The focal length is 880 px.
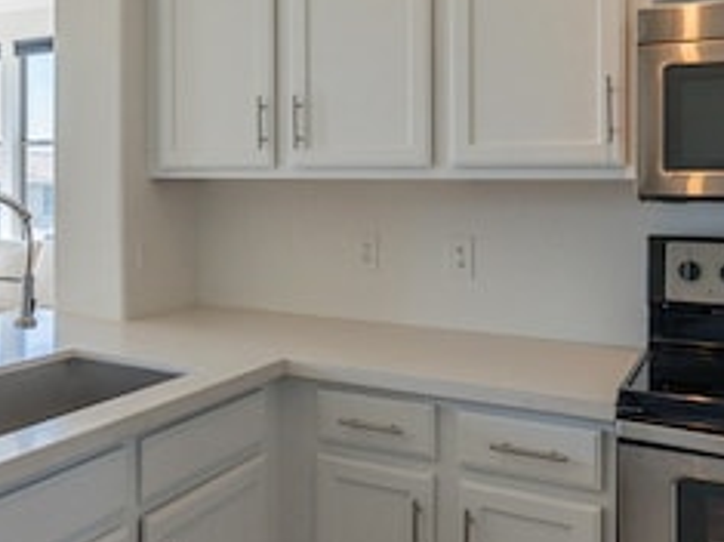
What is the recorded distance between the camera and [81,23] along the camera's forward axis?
8.71ft

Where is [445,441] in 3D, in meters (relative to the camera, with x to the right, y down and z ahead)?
(0.16, 0.38, 2.12)

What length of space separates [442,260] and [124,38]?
117 centimetres

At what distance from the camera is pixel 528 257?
2.64 meters

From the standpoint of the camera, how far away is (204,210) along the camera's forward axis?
3015mm

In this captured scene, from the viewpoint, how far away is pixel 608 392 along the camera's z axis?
203 cm

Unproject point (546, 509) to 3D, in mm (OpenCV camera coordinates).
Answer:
(360, 499, 2038)

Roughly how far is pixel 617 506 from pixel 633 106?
88cm

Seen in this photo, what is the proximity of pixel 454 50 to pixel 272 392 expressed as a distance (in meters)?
0.98

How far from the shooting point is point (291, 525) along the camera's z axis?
2.27 metres

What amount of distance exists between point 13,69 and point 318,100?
17.0 ft

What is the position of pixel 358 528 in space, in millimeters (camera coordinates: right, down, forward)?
(-28, 614, 2207)

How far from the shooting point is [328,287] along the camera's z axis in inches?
113

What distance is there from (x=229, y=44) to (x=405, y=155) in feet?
2.12

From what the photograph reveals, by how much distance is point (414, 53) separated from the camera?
94.2 inches

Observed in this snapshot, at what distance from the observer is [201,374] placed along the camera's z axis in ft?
6.51

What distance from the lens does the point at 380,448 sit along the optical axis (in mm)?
2175

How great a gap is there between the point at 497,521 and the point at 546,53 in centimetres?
109
